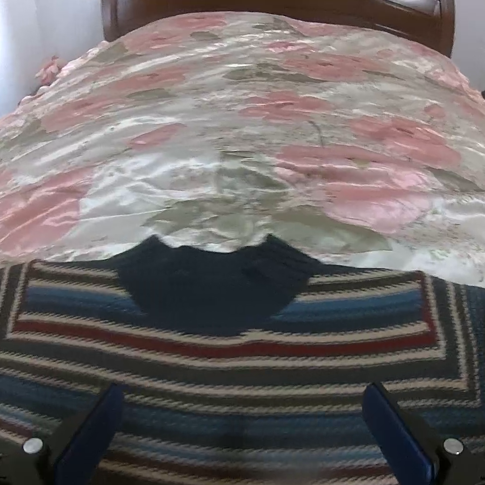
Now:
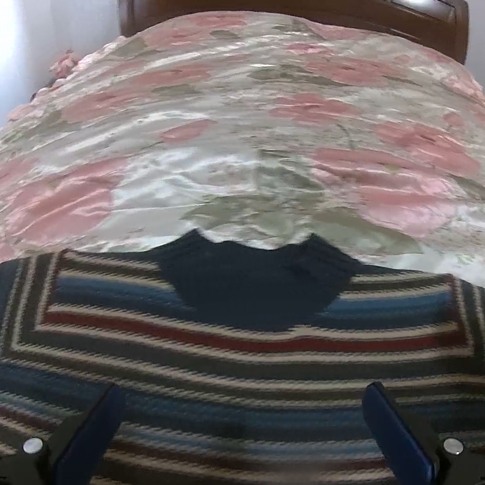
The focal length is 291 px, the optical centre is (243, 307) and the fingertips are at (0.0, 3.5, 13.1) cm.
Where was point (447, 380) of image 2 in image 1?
[413, 385]
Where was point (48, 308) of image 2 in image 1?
[18, 317]
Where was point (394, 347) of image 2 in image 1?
[355, 350]
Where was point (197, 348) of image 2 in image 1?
[150, 354]
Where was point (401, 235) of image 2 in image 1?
[368, 232]
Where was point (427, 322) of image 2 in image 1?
[392, 323]
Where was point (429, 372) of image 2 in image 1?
[394, 376]
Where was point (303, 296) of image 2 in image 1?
[258, 299]
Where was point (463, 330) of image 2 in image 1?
[433, 331]
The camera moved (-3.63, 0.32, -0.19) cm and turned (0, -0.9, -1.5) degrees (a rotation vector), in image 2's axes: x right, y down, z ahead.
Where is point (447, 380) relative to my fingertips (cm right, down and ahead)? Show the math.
In image 1: (413, 385)
Lens distortion: too large to triangulate
Depth ≈ 19.5 cm
Right of the camera ≈ 17.2 cm
Down from the camera ≈ 6.2 cm
From the fingertips = (right, down, depth) - fingertips = (17.2, 6.2, 19.5) - (0.0, 3.5, 13.1) = (17.2, 2.7, 6.4) cm
Between the fingers? no
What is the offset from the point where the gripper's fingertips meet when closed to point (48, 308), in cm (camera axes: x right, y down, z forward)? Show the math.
In image 1: (18, 317)
Lens distortion: too large to triangulate
Depth ≈ 23.5 cm
Right of the camera ≈ -18.8 cm
Down from the camera ≈ 0.1 cm
From the fingertips = (right, down, depth) - fingertips = (-18.8, 0.1, 23.5) - (0.0, 3.5, 13.1) = (-18.8, -3.4, 10.4) cm
Between the fingers? no
